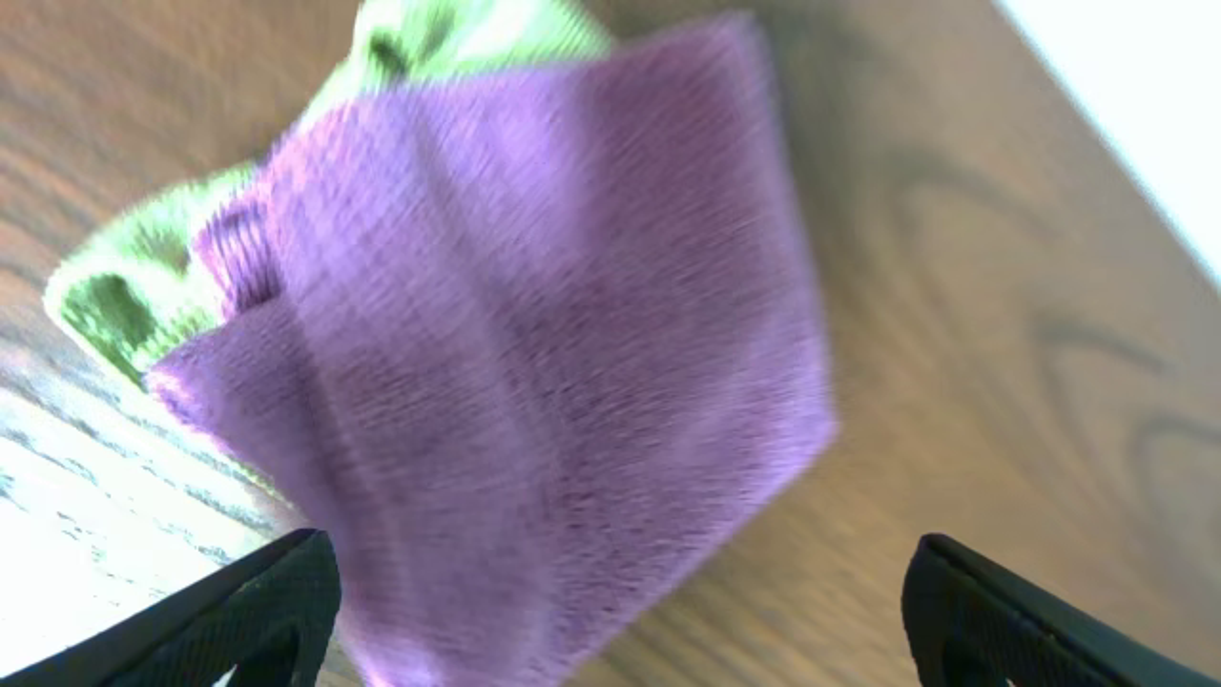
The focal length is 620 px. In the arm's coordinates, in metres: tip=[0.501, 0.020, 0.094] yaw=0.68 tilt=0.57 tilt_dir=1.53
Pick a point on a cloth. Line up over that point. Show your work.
Cloth: pixel (128, 298)
Going straight down, the gripper lands at: (481, 444)
Offset right in the image ≈ -0.088 m
Offset up in the image ≈ 0.043 m
Image right, in the arm's axes = (cos(yaw), sin(yaw)) = (cos(0.68), sin(0.68)) = (0.778, 0.629)
Image up, in the arm's axes = (-sin(yaw), cos(yaw)) = (-0.629, 0.778)
Move = offset right * image right + offset up * image up = -0.088 * (0.778, 0.629) + 0.043 * (-0.629, 0.778) = (-0.096, -0.022) m
Target = tip + move = (0.501, 0.020) + (-0.096, -0.022) = (0.405, -0.002) m
Distance to move = sqrt((-0.096)^2 + (-0.022)^2) = 0.098 m
Already lined up (within 0.02 m)? 0.098 >= 0.02, so no
